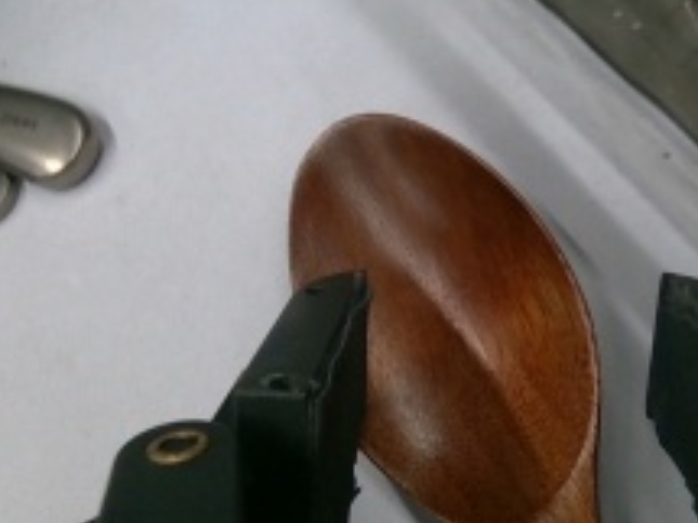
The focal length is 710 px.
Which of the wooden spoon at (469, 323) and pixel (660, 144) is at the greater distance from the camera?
Pixel (660, 144) is farther.
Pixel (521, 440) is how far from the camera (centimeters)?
Close to 8.1 cm.
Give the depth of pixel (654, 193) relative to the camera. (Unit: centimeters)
That's 11.8 cm.
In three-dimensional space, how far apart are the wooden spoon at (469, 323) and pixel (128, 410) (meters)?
About 0.067 m.
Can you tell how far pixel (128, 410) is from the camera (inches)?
5.0 in, roughly.
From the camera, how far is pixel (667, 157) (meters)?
Pixel (667, 157) sits about 0.120 m away.
